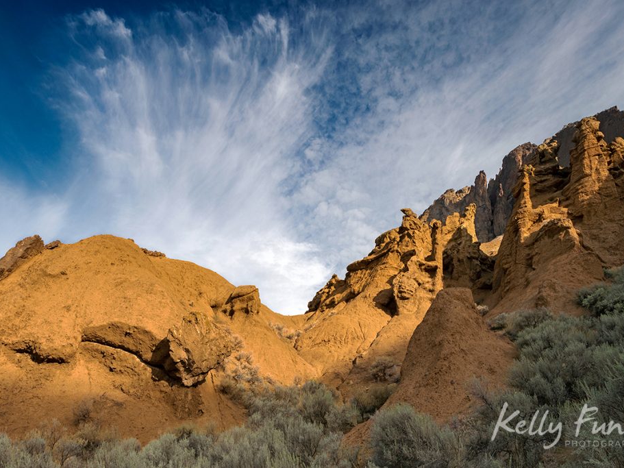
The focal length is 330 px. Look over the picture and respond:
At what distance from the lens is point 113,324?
38.0 feet

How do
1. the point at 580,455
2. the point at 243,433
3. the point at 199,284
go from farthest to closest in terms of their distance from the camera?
the point at 199,284 → the point at 243,433 → the point at 580,455

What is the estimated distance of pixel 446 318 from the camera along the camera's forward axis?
962cm

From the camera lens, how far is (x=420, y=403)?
753 centimetres

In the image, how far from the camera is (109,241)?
52.8ft

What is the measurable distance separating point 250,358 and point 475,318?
1091 cm

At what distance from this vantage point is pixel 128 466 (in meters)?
4.63

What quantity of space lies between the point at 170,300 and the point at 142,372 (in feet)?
12.3

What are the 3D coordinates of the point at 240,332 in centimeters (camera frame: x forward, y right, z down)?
(1829, -393, 540)

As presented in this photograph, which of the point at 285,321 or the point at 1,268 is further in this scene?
the point at 285,321

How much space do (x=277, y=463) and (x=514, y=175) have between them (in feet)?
279

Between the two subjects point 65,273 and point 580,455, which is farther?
point 65,273

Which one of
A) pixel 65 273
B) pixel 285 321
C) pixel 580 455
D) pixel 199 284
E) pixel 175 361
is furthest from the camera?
pixel 285 321

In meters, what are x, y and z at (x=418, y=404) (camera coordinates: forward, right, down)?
(7.53, 2.42, 3.87)

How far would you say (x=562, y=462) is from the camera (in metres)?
3.57

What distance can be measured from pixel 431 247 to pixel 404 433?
29.4 meters

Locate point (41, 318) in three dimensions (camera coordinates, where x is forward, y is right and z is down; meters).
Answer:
(11.02, -8.84, 2.76)

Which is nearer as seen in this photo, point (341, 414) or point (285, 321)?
point (341, 414)

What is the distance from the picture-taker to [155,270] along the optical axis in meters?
18.1

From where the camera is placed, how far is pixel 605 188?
68.6ft

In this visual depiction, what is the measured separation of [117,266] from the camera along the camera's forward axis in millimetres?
15064

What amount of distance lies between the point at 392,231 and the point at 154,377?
26.1m

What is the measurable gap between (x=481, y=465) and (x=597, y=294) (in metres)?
11.0
